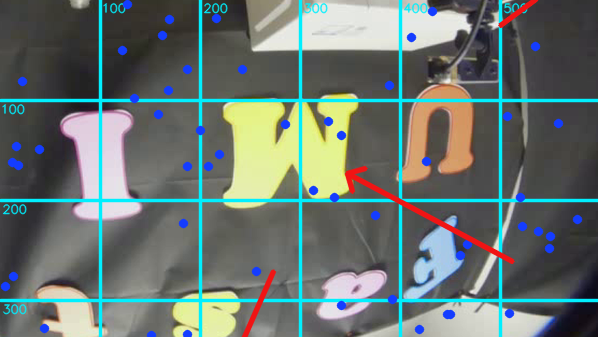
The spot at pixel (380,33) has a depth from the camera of 559 millimetres.
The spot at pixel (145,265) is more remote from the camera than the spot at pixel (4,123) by 226 millimetres.
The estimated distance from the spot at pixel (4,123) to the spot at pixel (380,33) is 838 millimetres.
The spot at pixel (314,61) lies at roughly 813 millimetres from the camera.
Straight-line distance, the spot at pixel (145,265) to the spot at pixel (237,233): 248 millimetres.
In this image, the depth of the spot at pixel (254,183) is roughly 847 millimetres.
